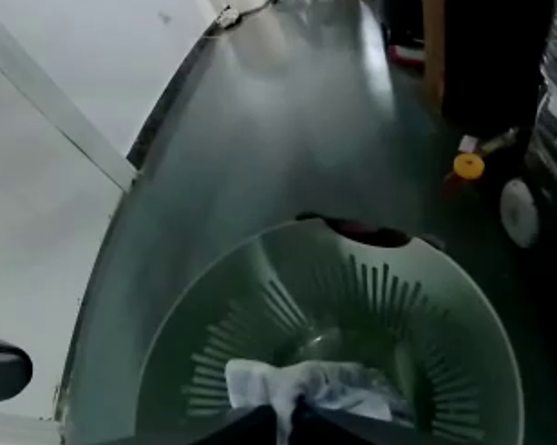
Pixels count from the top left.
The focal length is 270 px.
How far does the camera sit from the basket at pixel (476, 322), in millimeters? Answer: Roughly 181 millimeters.
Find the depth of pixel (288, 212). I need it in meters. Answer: Around 0.689 meters.
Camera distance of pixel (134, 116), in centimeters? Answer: Roughly 119.9 centimeters from the viewpoint.
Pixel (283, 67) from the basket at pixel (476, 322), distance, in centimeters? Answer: About 136.2 centimeters apart.
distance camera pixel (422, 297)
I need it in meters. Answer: Close to 0.257 meters.
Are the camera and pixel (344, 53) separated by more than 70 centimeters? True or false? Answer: true
